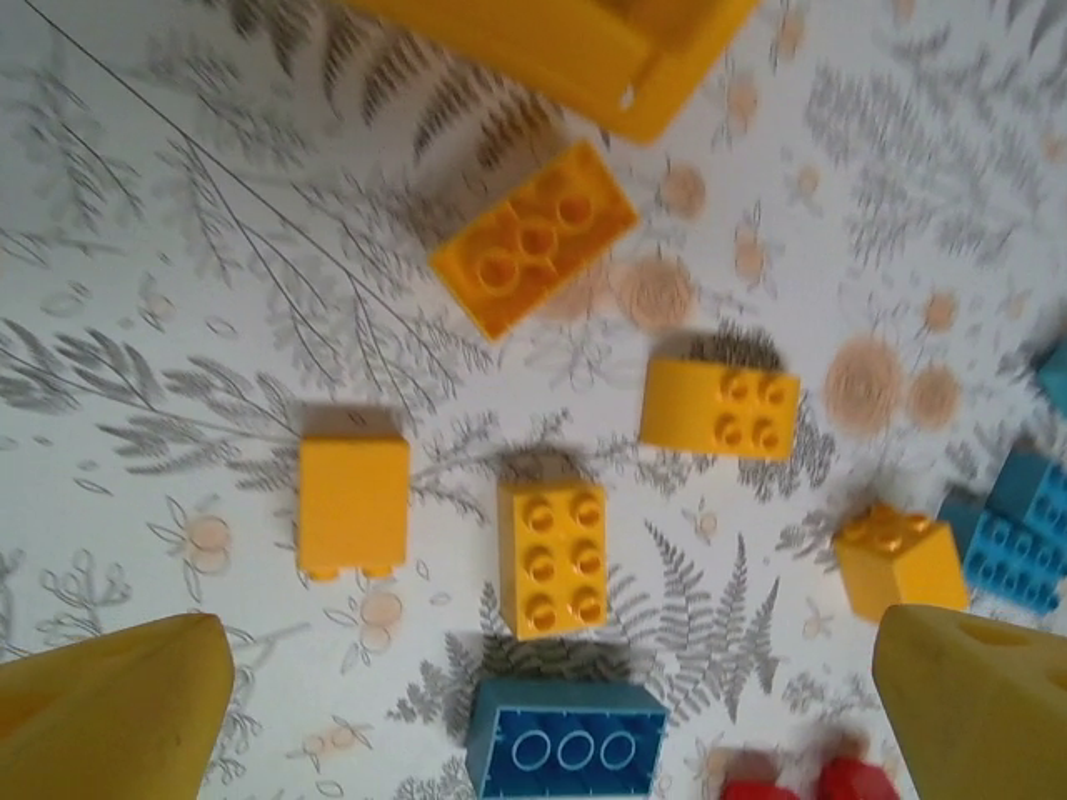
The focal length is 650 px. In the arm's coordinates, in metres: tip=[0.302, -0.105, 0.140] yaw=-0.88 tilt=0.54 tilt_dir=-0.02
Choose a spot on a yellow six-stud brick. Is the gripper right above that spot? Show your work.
Yellow six-stud brick: at (551, 559)
Spot straight below the gripper: (415, 499)
Gap right in the image ≈ 0.041 m
Gap up in the image ≈ -0.021 m
Image right, in the arm's axes = (cos(yaw), sin(yaw)) = (cos(-0.88), sin(-0.88)) = (0.637, -0.771)
Image up, in the arm's axes = (-sin(yaw), cos(yaw)) = (0.771, 0.637)
Move = gap right × image right + gap up × image up = 0.041 × (0.637, -0.771) + (-0.021) × (0.771, 0.637) = (0.010, -0.045) m
Target = tip + move = (0.302, -0.105) + (0.010, -0.045) = (0.312, -0.150) m
Distance to move = √(0.010² + (-0.045)²) = 0.046 m
Lined up (within 0.02 m)? 0.046 ≥ 0.02, so no
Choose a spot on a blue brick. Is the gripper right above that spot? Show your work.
Blue brick: at (567, 744)
Spot straight below the gripper: (415, 499)
Gap right in the image ≈ 0.050 m
Gap up in the image ≈ -0.089 m
Image right, in the arm's axes = (cos(yaw), sin(yaw)) = (cos(-0.88), sin(-0.88)) = (0.637, -0.771)
Image up, in the arm's axes = (-sin(yaw), cos(yaw)) = (0.771, 0.637)
Move = gap right × image right + gap up × image up = 0.050 × (0.637, -0.771) + (-0.089) × (0.771, 0.637) = (-0.037, -0.095) m
Target = tip + move = (0.302, -0.105) + (-0.037, -0.095) = (0.265, -0.200) m
Distance to move = √((-0.037)² + (-0.095)²) = 0.102 m
Lined up (within 0.02 m)? 0.102 ≥ 0.02, so no
